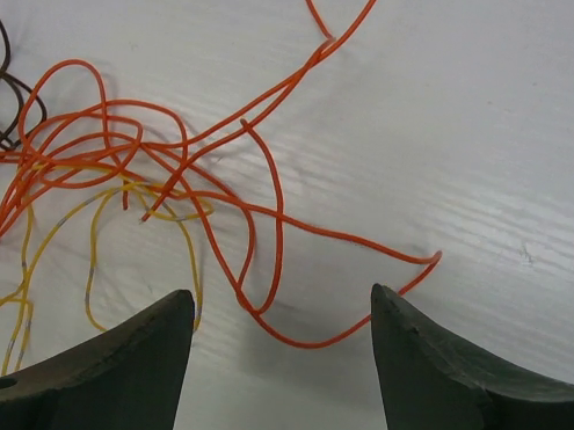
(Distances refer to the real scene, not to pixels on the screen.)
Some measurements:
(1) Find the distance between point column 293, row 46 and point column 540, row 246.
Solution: about 5 in
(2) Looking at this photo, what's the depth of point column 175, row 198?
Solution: about 7 in
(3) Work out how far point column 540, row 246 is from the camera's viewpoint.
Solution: about 6 in
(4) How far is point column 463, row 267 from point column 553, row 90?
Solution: about 3 in
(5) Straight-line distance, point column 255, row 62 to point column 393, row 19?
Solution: about 2 in
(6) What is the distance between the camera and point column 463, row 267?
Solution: about 7 in
